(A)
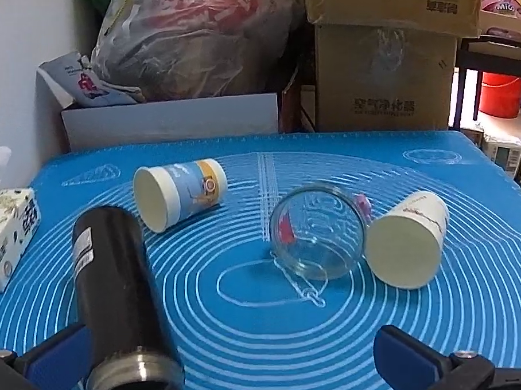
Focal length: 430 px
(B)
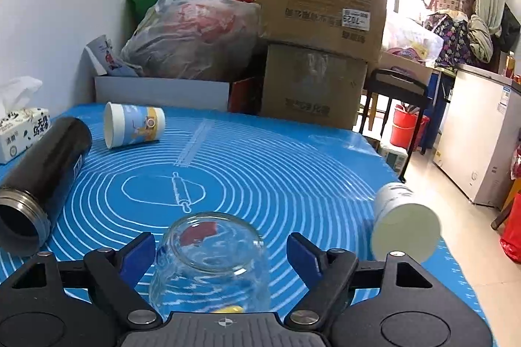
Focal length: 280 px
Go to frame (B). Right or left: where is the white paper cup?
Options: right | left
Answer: left
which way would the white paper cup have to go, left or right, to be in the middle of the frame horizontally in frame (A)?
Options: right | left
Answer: right
